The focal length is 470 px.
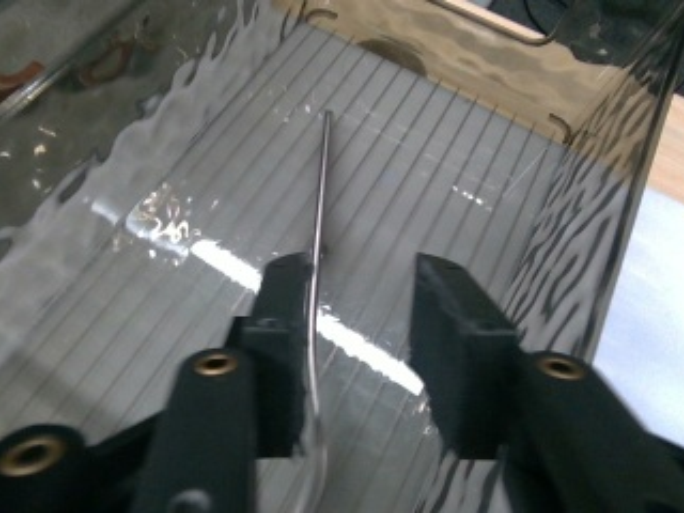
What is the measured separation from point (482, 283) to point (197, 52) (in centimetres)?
14.4

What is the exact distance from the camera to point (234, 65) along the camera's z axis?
20.2 cm

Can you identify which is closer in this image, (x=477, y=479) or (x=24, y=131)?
(x=477, y=479)

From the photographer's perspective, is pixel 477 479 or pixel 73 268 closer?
pixel 477 479

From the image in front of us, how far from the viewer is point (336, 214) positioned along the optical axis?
0.196m

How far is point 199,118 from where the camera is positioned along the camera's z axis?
19.8 centimetres

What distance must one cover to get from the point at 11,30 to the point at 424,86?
17.2 centimetres

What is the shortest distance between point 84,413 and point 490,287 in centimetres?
15.8

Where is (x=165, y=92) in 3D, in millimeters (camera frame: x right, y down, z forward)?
(-66, -61, 170)

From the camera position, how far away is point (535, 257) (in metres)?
0.183

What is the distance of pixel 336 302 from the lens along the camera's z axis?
18.0 centimetres

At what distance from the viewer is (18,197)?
131 mm

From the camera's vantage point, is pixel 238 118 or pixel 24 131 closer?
pixel 24 131

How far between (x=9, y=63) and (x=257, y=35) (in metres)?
0.105

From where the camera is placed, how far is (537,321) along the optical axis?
0.144 m

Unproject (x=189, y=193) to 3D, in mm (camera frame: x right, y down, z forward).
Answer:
(-64, -26, 191)

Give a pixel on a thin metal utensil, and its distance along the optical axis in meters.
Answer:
[321,189], 0.198 meters

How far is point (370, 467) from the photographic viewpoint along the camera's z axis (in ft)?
0.519
